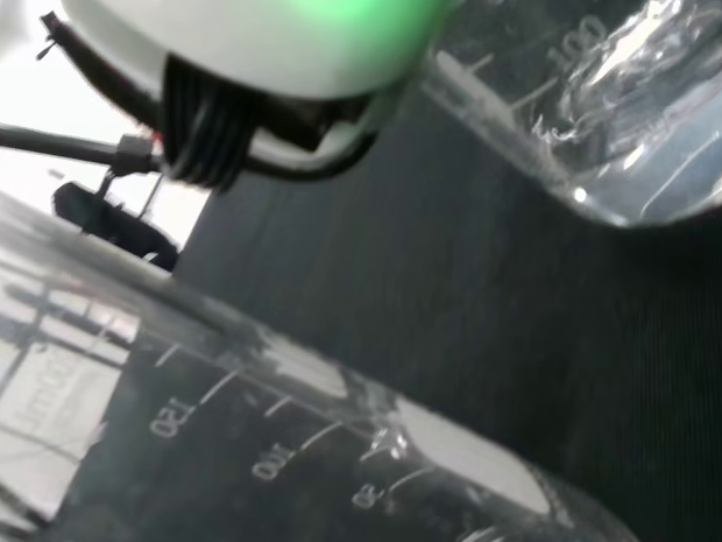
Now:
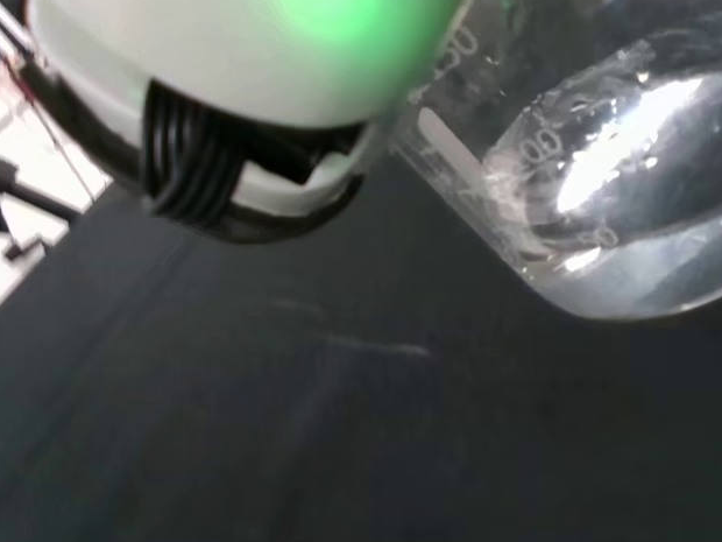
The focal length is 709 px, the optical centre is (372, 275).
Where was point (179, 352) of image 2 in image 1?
[336, 198]
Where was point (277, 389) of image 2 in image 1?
[453, 153]
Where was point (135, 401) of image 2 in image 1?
[305, 262]
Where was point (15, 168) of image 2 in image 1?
[149, 146]
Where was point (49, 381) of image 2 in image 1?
[224, 298]
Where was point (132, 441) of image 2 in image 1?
[310, 293]
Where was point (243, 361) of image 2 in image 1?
[405, 159]
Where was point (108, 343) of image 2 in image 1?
[267, 237]
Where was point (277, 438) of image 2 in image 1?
[470, 191]
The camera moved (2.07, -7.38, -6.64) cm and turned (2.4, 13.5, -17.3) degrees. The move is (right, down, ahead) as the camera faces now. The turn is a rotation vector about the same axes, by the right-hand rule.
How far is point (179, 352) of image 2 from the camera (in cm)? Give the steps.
Match in image 1: (336, 198)
Lens distortion: small
With the camera's turn undone = (336, 198) rotated by (-2.4, -13.5, 17.3) degrees = (188, 192)
Shift in y = 192 - 352 = -160 px
Pixels from centre = 192 - 275 = -83 px
Depth = (focal length * move down - pixels from centre * move ahead) / shift = (709 * (-7.38) - (-83) * (-6.64)) / (-160) = (-5232.42 - 551.12) / (-160) = -5783.54 / (-160) = 36.1 cm
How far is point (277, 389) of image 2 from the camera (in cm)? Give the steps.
Match in image 1: (453, 153)
Lens distortion: small
With the camera's turn undone = (453, 153) rotated by (-2.4, -13.5, 17.3) degrees = (316, 188)
Shift in y = 188 - 389 = -201 px
Pixels from centre = 188 - 275 = -87 px
Depth = (focal length * move down - pixels from centre * move ahead) / shift = (709 * (-7.38) - (-87) * (-6.64)) / (-201) = (-5232.42 - 577.68) / (-201) = -5810.1 / (-201) = 28.9 cm
